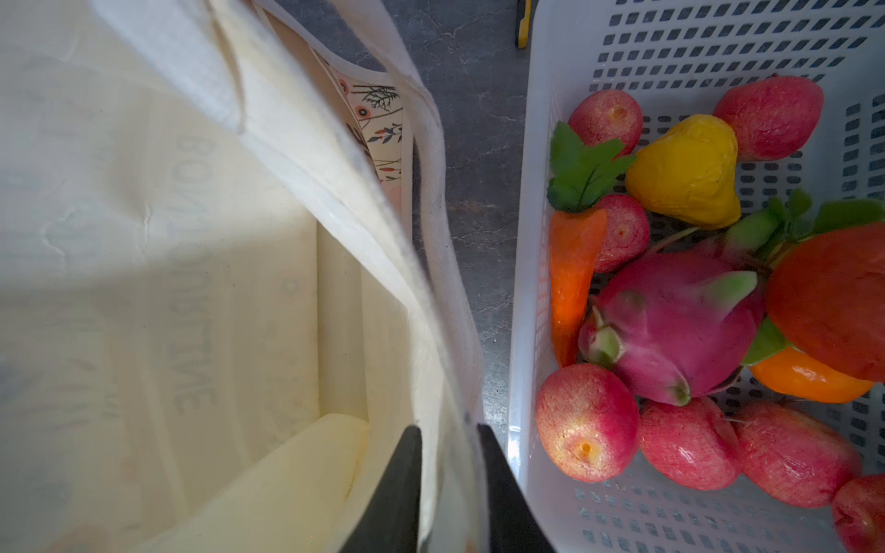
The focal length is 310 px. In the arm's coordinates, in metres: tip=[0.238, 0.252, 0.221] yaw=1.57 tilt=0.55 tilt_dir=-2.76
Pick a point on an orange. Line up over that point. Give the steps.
Orange: pixel (791, 373)
Spot straight below the gripper: (443, 443)
Gap right in the picture ~ 0.197 m
Gap up in the picture ~ -0.011 m (as if seen from straight overhead; perspective puts the point's pixel above the landing spot)
Picture right, in the arm's axes = (cos(yaw), sin(yaw)) = (cos(1.57), sin(1.57)) = (0.001, 1.000)
Picture up, in the arm's axes = (-sin(yaw), cos(yaw)) = (-1.000, 0.001)
Move = gap right * picture right + gap up * picture up = 0.197 * (0.001, 1.000) + (-0.011) * (-1.000, 0.001) = (0.011, 0.197) m
Target = tip + move = (0.238, 0.252) + (0.011, 0.197) = (0.249, 0.449) m
Length of the move = sqrt(0.011**2 + 0.197**2) = 0.197 m
Lined up already (within 0.02 m)? 0.197 >= 0.02, so no
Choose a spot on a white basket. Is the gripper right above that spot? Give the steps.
White basket: pixel (671, 50)
Spot straight below the gripper: (443, 443)
Gap right in the picture ~ 0.134 m
Gap up in the picture ~ 0.201 m
Picture right, in the arm's axes = (cos(yaw), sin(yaw)) = (cos(1.57), sin(1.57)) = (0.001, 1.000)
Picture up, in the arm's axes = (-sin(yaw), cos(yaw)) = (-1.000, 0.001)
Move = gap right * picture right + gap up * picture up = 0.134 * (0.001, 1.000) + 0.201 * (-1.000, 0.001) = (-0.201, 0.134) m
Target = tip + move = (0.238, 0.252) + (-0.201, 0.134) = (0.037, 0.386) m
Length of the move = sqrt((-0.201)**2 + 0.134**2) = 0.242 m
Lined up (within 0.02 m)? 0.242 >= 0.02, so no
